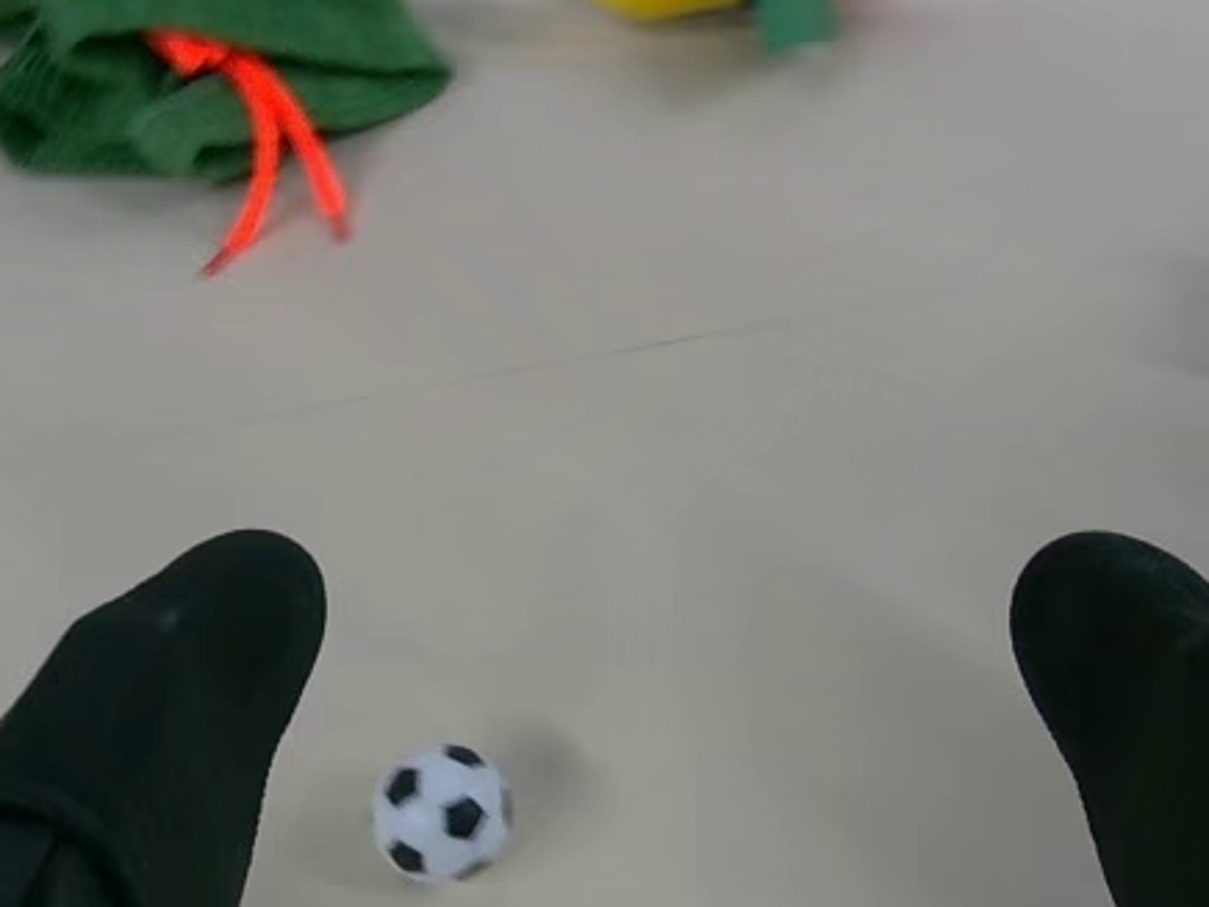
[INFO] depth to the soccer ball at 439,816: 18 cm
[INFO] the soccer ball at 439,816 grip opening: 2 cm
